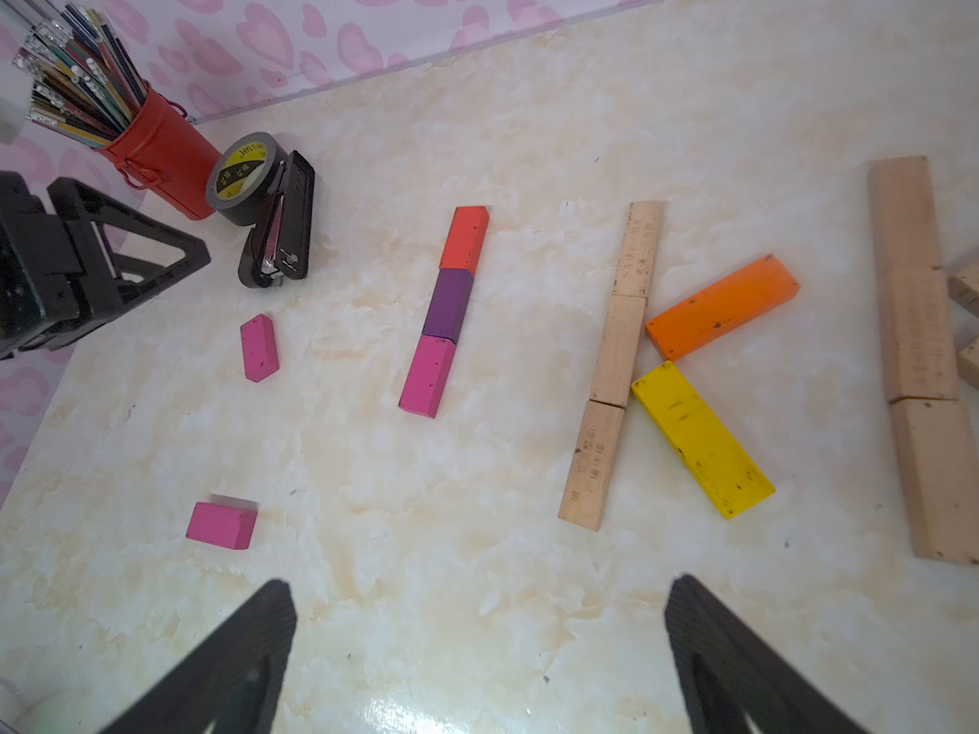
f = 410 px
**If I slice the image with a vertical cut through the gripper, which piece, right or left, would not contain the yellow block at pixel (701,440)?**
Left.

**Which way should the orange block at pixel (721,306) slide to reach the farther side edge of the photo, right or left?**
Left.

